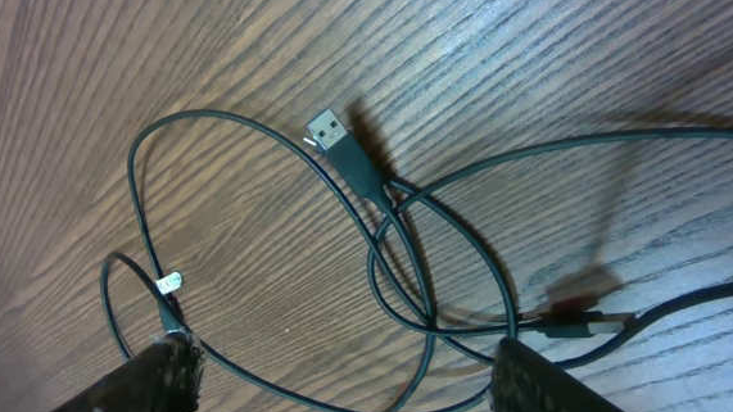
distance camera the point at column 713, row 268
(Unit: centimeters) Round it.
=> 15 centimeters
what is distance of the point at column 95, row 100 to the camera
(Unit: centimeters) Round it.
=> 24 centimeters
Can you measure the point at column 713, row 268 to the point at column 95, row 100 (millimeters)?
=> 314 millimeters
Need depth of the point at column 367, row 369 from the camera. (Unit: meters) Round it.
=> 0.23 meters
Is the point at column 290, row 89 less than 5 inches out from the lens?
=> no
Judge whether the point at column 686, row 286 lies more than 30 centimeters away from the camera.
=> no
